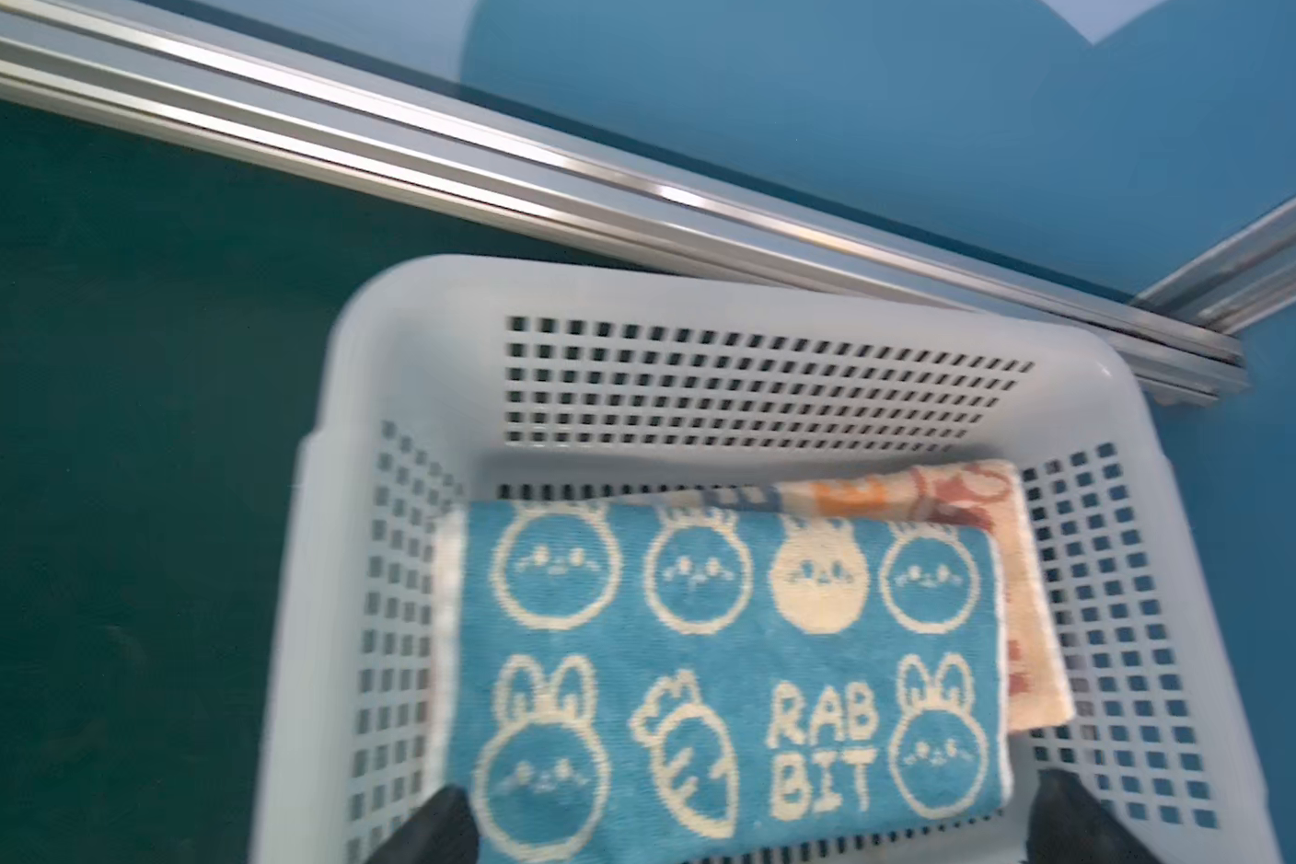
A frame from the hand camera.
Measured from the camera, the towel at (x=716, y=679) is 25.4 cm away.
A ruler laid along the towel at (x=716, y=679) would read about 24.1 cm.
